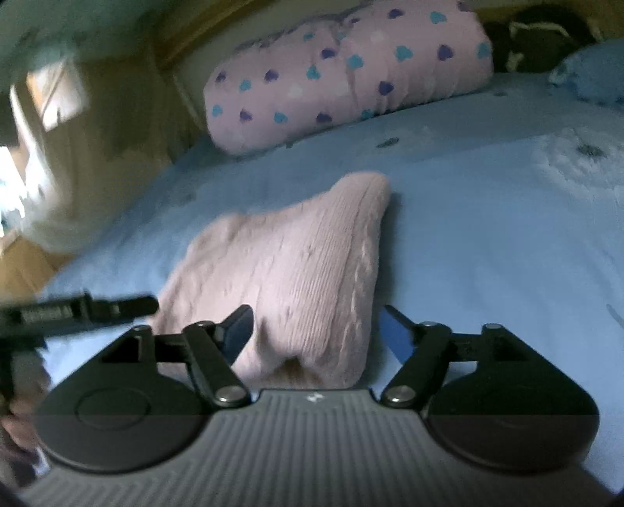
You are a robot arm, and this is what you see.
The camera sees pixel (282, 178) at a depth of 59.7 centimeters.
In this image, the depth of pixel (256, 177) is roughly 68.9 centimeters.
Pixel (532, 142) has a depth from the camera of 30.7 centimeters.
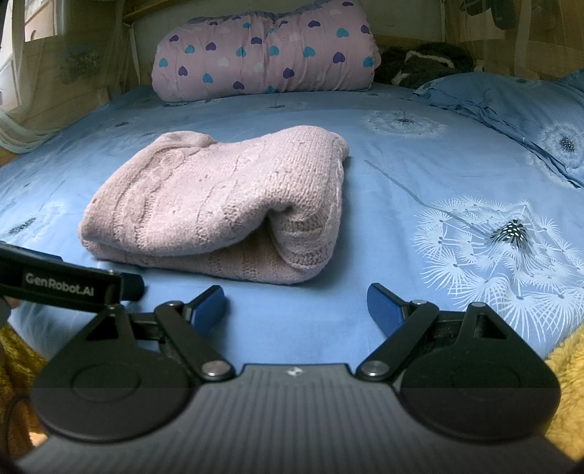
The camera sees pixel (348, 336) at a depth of 13.1 centimeters.
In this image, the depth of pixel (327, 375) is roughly 5.5 centimeters.
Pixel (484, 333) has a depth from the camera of 7.1 centimeters.
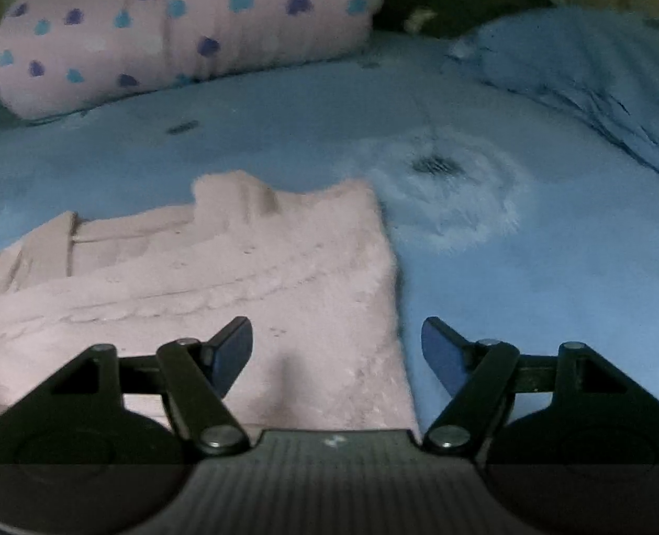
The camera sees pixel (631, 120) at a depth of 31.1 centimeters.
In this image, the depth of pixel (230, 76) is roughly 68.1 centimeters.
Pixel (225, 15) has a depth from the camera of 56.3 centimeters.
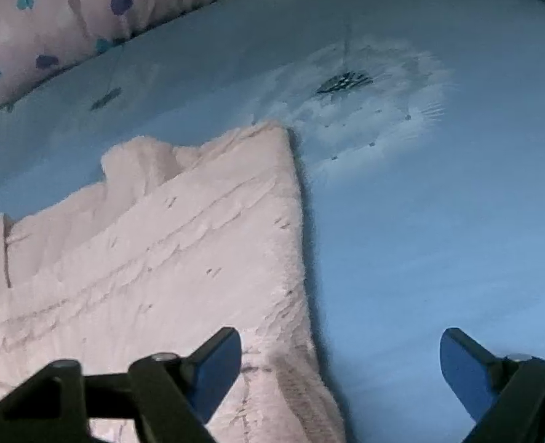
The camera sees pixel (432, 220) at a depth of 22.8 centimeters.
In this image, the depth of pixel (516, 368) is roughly 8.9 centimeters.
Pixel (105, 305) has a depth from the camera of 26.9 centimeters.
